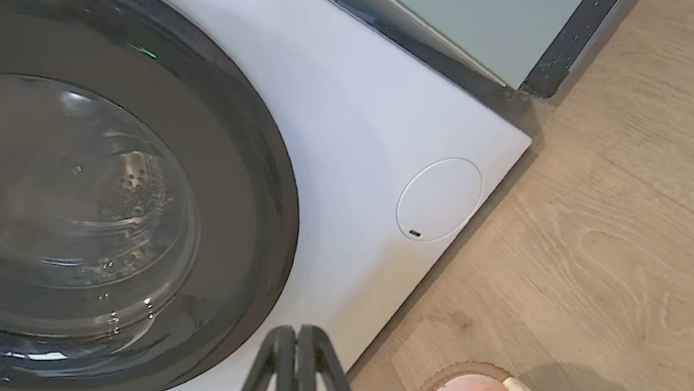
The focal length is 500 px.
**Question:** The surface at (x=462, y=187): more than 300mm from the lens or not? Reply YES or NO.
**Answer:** YES

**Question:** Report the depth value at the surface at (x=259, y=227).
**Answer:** ~514mm

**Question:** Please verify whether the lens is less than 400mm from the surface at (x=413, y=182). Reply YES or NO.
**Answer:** NO

